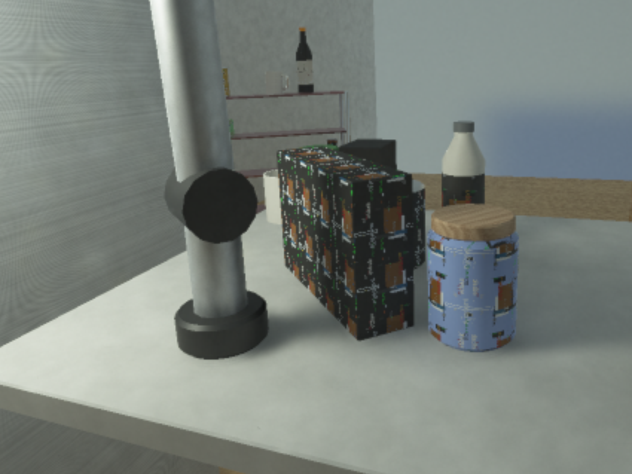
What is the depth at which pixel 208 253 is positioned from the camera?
498 mm

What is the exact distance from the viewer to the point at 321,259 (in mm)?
585

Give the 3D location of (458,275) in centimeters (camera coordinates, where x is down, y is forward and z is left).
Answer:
(3.4, 46.7, -12.8)

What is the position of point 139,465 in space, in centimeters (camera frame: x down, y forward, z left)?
(45.9, 114.0, 35.3)

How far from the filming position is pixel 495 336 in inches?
18.88

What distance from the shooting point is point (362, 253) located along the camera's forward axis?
0.499 m

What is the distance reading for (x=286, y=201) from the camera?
677mm

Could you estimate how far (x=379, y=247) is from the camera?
0.505 meters

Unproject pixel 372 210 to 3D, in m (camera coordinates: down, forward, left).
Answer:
(-0.025, 0.491, -0.054)

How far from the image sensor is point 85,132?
3.043 feet

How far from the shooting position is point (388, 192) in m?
0.492

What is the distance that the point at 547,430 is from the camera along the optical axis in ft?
1.262
